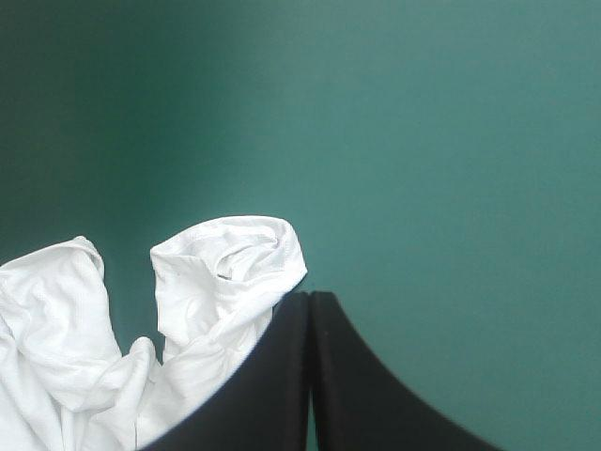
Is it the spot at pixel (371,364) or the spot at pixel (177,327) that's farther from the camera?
The spot at pixel (177,327).
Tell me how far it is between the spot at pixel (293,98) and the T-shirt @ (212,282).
Approximately 20.6 centimeters.
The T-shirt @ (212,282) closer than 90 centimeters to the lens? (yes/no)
Yes.
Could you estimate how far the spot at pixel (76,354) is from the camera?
Approximately 40.0 centimeters.
